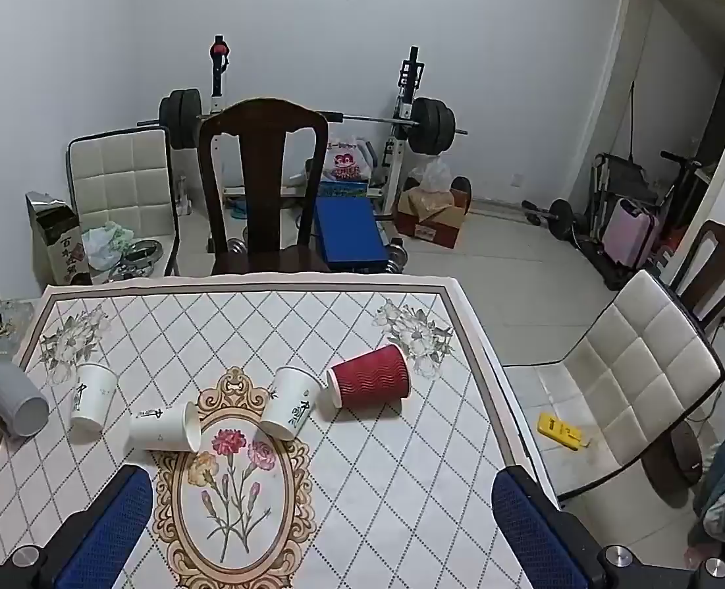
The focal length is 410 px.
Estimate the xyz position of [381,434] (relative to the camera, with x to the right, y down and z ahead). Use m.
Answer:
(0.031, 0.210, 0.587)

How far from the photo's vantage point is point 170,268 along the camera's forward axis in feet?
4.295

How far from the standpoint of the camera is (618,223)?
8.077 ft

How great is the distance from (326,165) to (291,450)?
6.109ft

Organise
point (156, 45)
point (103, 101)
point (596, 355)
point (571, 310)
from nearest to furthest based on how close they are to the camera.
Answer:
point (596, 355)
point (103, 101)
point (156, 45)
point (571, 310)

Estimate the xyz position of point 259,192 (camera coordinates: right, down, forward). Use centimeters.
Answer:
(-34.2, -35.5, 132.4)

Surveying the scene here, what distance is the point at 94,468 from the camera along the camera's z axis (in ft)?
1.483

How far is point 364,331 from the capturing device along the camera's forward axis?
2.448ft

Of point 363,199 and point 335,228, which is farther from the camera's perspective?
point 363,199

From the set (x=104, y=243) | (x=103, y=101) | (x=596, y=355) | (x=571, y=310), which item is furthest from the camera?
(x=571, y=310)

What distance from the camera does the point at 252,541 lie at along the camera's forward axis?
0.430 m

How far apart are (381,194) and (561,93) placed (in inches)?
62.06

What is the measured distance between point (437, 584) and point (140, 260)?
1.324m

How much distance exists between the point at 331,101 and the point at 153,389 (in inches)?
83.68

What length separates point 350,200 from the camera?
210.0cm

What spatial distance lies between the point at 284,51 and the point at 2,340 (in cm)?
203.6

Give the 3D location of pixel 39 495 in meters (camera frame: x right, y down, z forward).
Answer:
(-0.466, 0.275, 0.393)

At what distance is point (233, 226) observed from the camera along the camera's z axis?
2.243m

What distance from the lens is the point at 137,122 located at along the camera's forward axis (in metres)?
1.952

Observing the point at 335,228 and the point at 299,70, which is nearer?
the point at 335,228

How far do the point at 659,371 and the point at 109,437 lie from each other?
123.9cm

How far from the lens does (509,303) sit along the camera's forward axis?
2138 mm

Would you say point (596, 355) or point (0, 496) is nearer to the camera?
point (0, 496)
